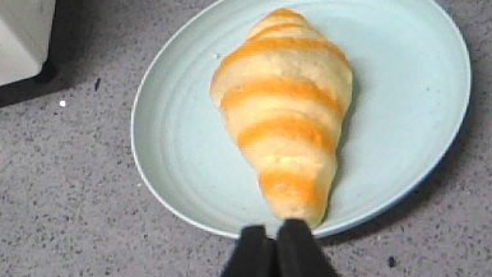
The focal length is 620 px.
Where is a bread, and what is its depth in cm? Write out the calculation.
Location: (281, 89)
Edge pixels: (239, 149), (351, 87)
Size in pixels = √((351 - 239)² + (149 - 87)²) = 128 px
Actual size ≈ 7.2 cm
Depth = focal length · actual size / size in pixels = 620 · 7.2 / 128 = 34.9 cm
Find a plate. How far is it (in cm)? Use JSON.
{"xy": [402, 45], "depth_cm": 38.6}
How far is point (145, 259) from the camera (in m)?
0.342
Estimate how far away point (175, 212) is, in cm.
32.4
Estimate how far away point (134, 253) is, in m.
0.347
